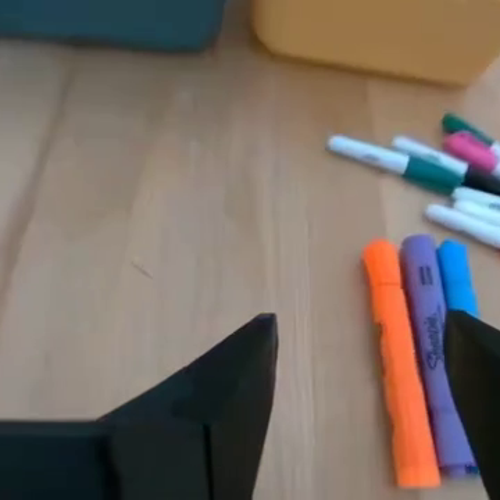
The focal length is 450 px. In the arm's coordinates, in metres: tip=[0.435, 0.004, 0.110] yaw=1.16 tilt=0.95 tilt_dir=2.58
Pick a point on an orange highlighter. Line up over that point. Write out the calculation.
Orange highlighter: pixel (417, 471)
Where the gripper would land: (287, 427)
Error right in the picture ≈ 0.053 m
Error up in the picture ≈ -0.017 m
Picture right, in the arm's axes = (cos(yaw), sin(yaw)) = (cos(1.16), sin(1.16)) = (0.399, 0.917)
Picture up, in the arm's axes = (-sin(yaw), cos(yaw)) = (-0.917, 0.399)
Move = error right · picture right + error up · picture up = 0.053 · (0.399, 0.917) + (-0.017) · (-0.917, 0.399) = (0.037, 0.042) m
Target = tip + move = (0.435, 0.004) + (0.037, 0.042) = (0.472, 0.046) m
Length of the move = √(0.037² + 0.042²) = 0.056 m
Lined up before the move (within 0.02 m)? 0.056 ≥ 0.02, so no
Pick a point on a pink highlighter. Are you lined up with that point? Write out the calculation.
Pink highlighter: pixel (464, 146)
Where the gripper would land: (287, 427)
Error right in the picture ≈ 0.107 m
Error up in the picture ≈ 0.178 m
Picture right, in the arm's axes = (cos(yaw), sin(yaw)) = (cos(1.16), sin(1.16)) = (0.399, 0.917)
Picture up, in the arm's axes = (-sin(yaw), cos(yaw)) = (-0.917, 0.399)
Move = error right · picture right + error up · picture up = 0.107 · (0.399, 0.917) + 0.178 · (-0.917, 0.399) = (-0.121, 0.169) m
Target = tip + move = (0.435, 0.004) + (-0.121, 0.169) = (0.314, 0.173) m
Length of the move = √((-0.121)² + 0.169²) = 0.208 m
Lined up (within 0.02 m)? 0.208 ≥ 0.02, so no
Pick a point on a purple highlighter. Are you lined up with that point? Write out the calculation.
Purple highlighter: pixel (420, 270)
Where the gripper would land: (287, 427)
Error right in the picture ≈ 0.064 m
Error up in the picture ≈ 0.077 m
Picture right, in the arm's axes = (cos(yaw), sin(yaw)) = (cos(1.16), sin(1.16)) = (0.399, 0.917)
Picture up, in the arm's axes = (-sin(yaw), cos(yaw)) = (-0.917, 0.399)
Move = error right · picture right + error up · picture up = 0.064 · (0.399, 0.917) + 0.077 · (-0.917, 0.399) = (-0.045, 0.089) m
Target = tip + move = (0.435, 0.004) + (-0.045, 0.089) = (0.390, 0.093) m
Length of the move = √((-0.045)² + 0.089²) = 0.100 m
Lined up (within 0.02 m)? 0.100 ≥ 0.02, so no
